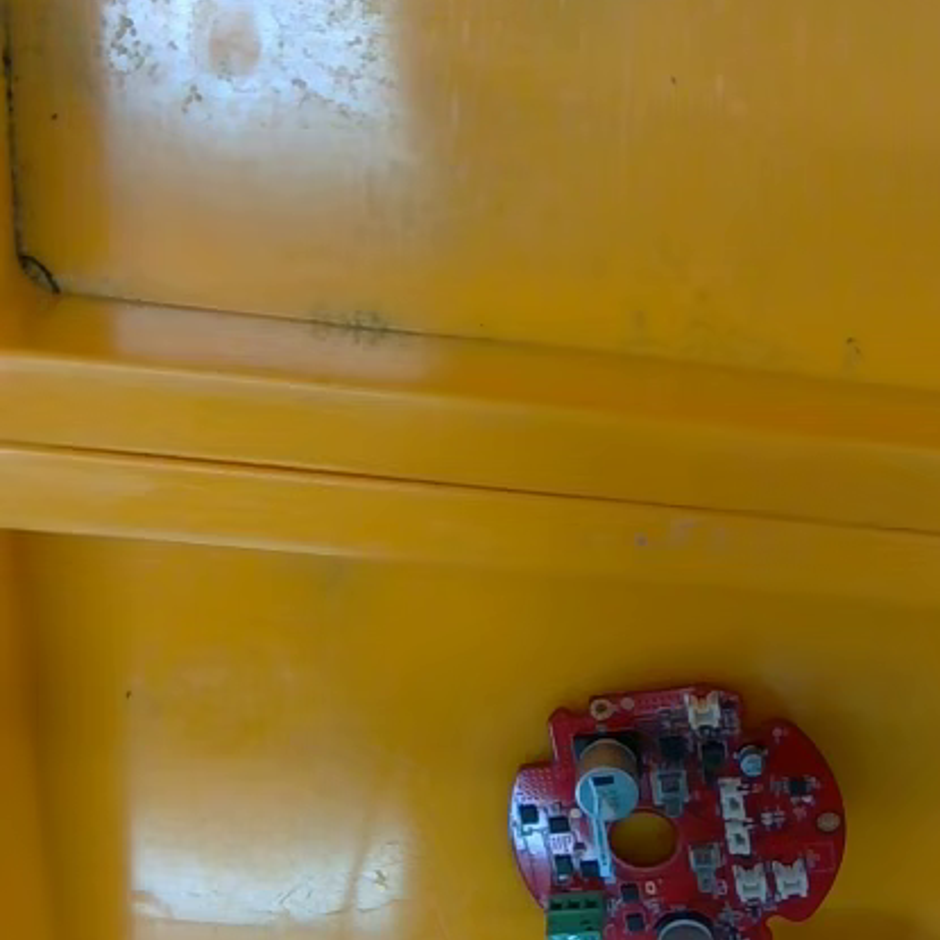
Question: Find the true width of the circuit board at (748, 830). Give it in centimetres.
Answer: 9.1 centimetres.

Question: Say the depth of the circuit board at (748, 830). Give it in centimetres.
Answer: 24.1 centimetres.

